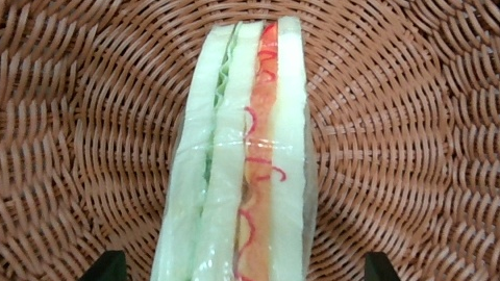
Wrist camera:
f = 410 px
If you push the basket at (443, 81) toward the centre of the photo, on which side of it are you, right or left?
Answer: right
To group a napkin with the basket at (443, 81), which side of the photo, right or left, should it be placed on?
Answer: right
